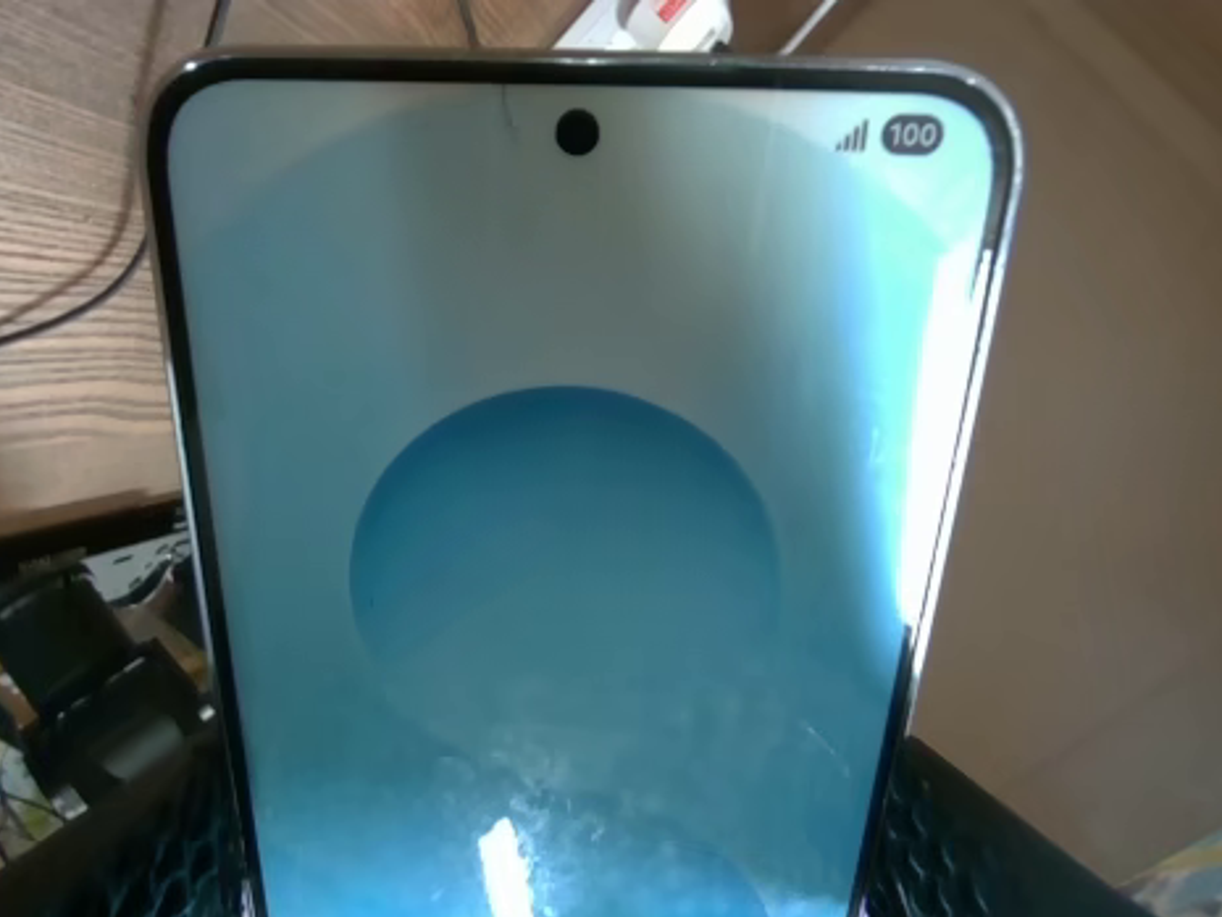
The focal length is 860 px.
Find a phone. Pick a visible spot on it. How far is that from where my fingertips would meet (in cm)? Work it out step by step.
Where the fingertips would meet: at (547, 777), depth ≈ 9.5 cm
Phone: at (582, 292), depth ≈ 7.3 cm
Ahead = object depth - fingertip depth = 7.3 - 9.5 = -2.2 cm
Right of the fingertips ≈ 0.3 cm
Down from the fingertips ≈ -4.9 cm
Distance = sqrt(ahead^2 + right^2 + down^2) = sqrt((-2.2)^2 + 0.3^2 + (-4.9)^2) = 5.4 cm
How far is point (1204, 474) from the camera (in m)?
0.74
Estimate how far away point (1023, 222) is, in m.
0.76
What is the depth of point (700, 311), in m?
0.07
